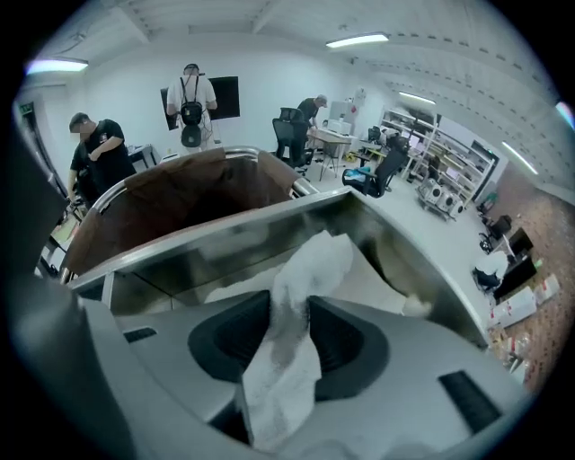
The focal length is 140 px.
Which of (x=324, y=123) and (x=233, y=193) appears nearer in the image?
(x=233, y=193)

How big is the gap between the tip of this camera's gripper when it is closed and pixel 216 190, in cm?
34.7

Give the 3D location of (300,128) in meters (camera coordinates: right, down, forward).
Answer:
(0.150, -1.219, 1.437)

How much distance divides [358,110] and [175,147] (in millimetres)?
4094

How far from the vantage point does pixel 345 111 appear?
2.422 meters

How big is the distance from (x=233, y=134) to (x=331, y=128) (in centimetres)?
213.3

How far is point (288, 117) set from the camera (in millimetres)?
1420

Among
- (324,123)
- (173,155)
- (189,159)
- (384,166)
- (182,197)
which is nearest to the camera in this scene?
(189,159)

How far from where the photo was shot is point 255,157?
0.932ft

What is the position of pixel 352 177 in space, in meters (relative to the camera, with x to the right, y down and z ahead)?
(0.817, -0.630, 1.562)

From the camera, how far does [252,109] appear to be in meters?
2.154

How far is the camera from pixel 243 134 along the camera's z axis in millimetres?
2451

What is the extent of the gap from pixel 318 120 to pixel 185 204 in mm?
3781

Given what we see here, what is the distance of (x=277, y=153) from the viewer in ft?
6.387

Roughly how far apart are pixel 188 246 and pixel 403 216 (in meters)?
2.670

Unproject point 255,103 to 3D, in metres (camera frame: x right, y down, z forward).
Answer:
(-0.656, -2.473, 2.101)

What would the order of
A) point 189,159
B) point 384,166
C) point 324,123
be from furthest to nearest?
point 324,123
point 384,166
point 189,159

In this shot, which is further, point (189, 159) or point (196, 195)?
point (196, 195)

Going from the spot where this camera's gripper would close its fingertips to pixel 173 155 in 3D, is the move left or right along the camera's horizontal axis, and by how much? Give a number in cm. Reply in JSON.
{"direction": "left", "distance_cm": 210.5}

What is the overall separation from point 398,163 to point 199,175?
1727mm

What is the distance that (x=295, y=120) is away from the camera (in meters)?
1.413

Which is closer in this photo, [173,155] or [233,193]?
[233,193]

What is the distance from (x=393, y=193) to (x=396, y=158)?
1527 mm

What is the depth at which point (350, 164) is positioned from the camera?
9.962 feet

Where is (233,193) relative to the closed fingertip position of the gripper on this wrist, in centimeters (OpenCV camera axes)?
(-15.4, -15.1, 26.4)

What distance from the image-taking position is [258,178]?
0.978 ft
